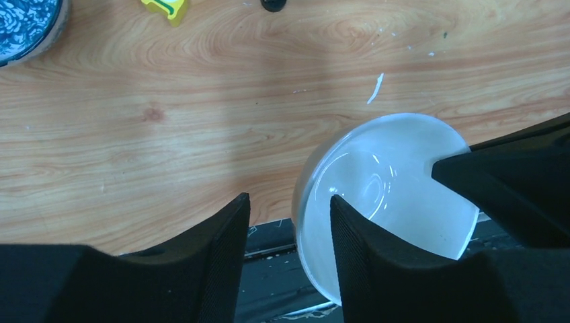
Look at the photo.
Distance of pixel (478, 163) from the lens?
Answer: Around 15 cm.
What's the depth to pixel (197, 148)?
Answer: Around 26 cm.
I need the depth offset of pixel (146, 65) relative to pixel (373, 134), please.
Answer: Around 7 cm.
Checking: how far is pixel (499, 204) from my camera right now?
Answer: Around 15 cm.
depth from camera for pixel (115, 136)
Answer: Around 24 cm.
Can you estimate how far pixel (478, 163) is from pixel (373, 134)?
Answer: Around 6 cm.
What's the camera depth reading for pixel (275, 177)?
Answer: Around 27 cm.
